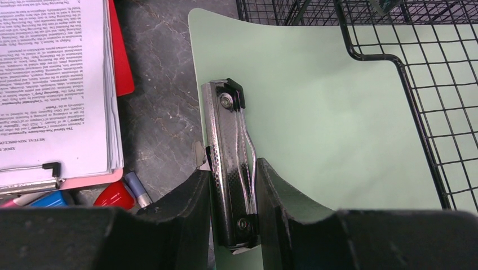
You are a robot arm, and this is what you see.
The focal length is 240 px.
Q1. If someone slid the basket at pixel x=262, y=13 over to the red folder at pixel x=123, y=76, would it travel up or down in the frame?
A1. down

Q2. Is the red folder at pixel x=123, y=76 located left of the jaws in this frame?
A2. yes

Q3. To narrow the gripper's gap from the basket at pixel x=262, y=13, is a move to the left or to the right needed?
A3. right

